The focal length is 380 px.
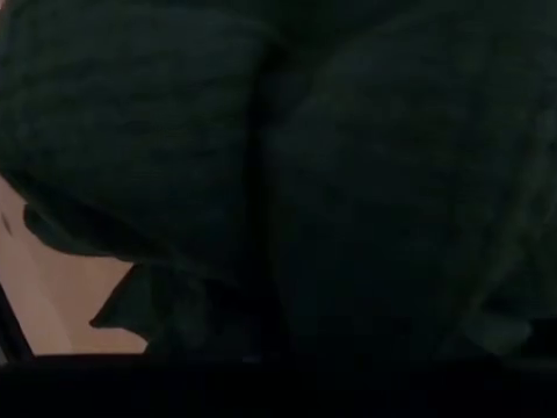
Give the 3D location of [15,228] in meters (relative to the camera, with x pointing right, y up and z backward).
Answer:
(-0.206, -0.015, -0.293)

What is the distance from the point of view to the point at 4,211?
0.963 ft

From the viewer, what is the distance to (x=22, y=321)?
0.293 m

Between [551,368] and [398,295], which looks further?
[398,295]

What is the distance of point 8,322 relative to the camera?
0.294 m

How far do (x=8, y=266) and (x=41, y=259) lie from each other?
0.088 feet

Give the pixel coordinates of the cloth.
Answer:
[313, 174]

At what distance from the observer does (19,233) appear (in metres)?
0.293

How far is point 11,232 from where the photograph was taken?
0.293 m

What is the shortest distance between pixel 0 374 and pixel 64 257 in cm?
29.3

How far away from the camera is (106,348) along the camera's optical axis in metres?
0.292

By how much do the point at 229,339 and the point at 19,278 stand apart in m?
0.305

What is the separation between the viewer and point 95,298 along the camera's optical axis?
29.2 cm

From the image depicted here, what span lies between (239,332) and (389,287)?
1.03 inches

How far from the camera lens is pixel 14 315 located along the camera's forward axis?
0.968 ft

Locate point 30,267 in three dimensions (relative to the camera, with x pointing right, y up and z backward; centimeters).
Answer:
(-19.4, -4.6, -29.3)
